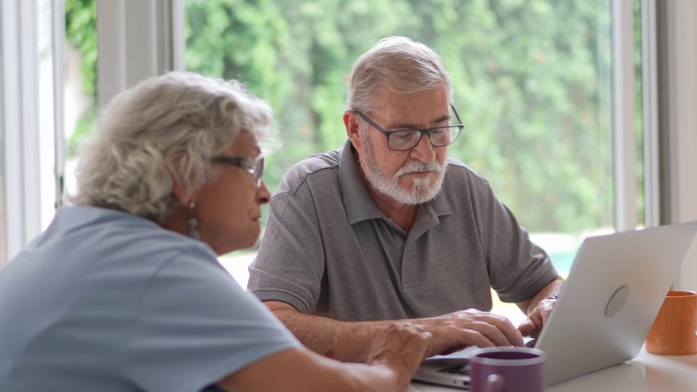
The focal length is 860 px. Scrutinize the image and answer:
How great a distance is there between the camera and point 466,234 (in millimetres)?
1717

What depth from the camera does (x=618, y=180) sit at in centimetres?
294

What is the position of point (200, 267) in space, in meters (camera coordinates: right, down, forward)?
(-0.17, 0.08, 0.98)

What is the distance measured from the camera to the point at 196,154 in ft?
3.53

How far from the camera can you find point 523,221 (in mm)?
8520

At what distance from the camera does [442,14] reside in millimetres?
8670

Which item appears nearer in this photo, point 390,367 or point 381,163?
point 390,367

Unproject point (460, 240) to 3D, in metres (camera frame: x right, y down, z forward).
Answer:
(0.22, 0.09, 1.71)

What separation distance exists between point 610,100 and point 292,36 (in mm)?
5571

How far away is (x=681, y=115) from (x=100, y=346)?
237cm

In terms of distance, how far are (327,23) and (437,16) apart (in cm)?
116

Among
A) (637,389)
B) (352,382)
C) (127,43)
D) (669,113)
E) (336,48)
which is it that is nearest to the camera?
(352,382)

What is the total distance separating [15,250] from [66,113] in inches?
29.5

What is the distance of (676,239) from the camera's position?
1.21 metres

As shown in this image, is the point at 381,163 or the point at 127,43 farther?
the point at 127,43

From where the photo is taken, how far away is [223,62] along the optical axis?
813cm

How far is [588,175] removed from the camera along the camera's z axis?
863 centimetres

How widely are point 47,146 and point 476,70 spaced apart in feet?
19.8

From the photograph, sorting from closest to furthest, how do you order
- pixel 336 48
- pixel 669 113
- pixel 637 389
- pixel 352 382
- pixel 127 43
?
pixel 352 382 → pixel 637 389 → pixel 127 43 → pixel 669 113 → pixel 336 48

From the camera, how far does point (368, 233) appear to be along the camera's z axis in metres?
1.64

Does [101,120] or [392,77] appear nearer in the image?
[101,120]

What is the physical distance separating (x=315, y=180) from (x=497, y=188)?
23.5 ft

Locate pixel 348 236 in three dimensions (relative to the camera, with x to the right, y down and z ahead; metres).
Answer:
(0.00, 0.08, 1.61)
